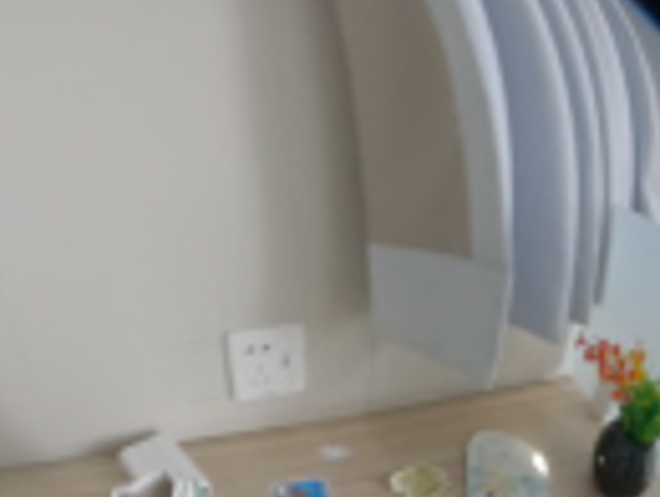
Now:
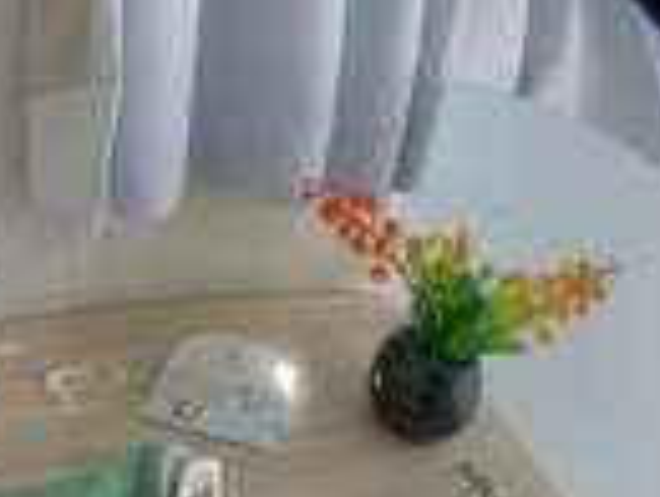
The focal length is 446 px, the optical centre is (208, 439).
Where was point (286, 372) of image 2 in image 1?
[540, 460]
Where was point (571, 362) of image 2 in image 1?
out of view
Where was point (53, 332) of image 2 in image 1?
[364, 435]
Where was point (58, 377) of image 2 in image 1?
[398, 479]
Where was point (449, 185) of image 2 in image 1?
[621, 297]
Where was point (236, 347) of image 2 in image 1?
[504, 443]
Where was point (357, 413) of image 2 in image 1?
[586, 486]
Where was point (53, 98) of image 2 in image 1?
[417, 255]
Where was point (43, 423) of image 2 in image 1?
out of view
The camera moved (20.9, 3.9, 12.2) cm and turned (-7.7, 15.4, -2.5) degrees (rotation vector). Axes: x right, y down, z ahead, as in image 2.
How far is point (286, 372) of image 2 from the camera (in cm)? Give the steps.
In image 1: (540, 460)
Lens distortion: too large to triangulate
Depth ≈ 41.8 cm
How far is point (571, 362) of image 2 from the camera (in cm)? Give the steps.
In image 1: out of view, so can't triangulate
Depth ≈ 28.7 cm
